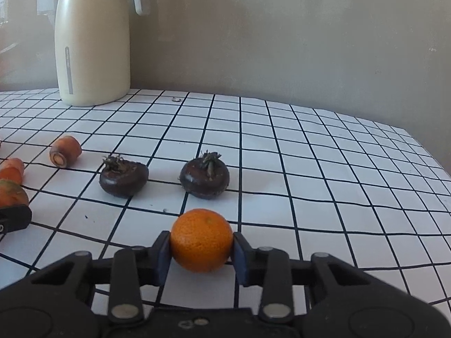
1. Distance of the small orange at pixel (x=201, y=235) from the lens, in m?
~0.125 metres.
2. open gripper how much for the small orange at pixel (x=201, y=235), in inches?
~1.3 inches.
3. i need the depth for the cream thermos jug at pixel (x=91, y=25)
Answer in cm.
~31.4 centimetres.
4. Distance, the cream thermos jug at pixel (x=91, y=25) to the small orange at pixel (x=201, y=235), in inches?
~14.1 inches.
